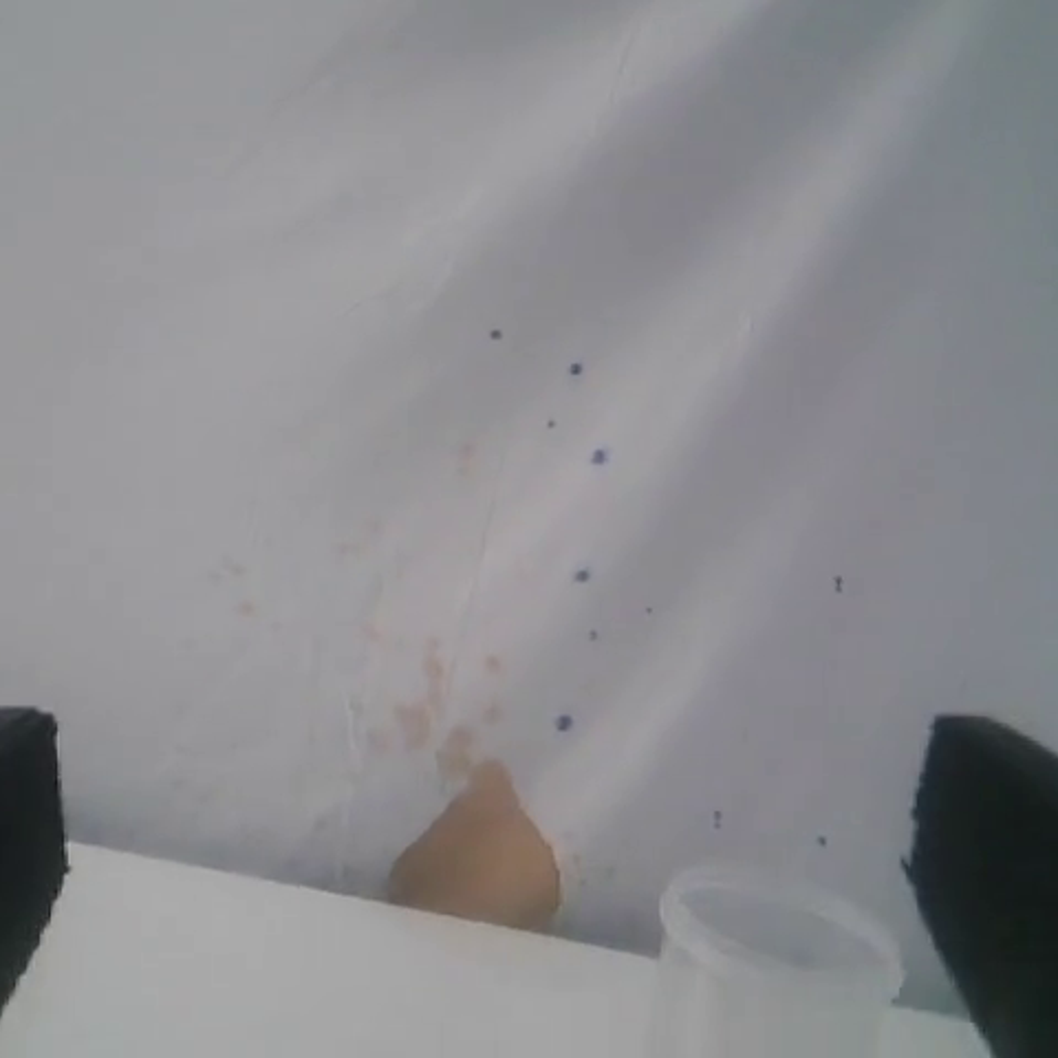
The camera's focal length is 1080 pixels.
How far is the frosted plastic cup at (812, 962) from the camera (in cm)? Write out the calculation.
Real span ≈ 11.0 cm
Opposite edges: (660, 962), (900, 962)
Span in pixels = 900 - 660 = 240 px
Distance from the camera = focal length × real span / span in pixels = 1080 × 11.0 / 240 = 49.5 cm
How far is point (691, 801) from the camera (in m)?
0.774
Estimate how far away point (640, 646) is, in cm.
77.0
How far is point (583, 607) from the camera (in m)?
0.770
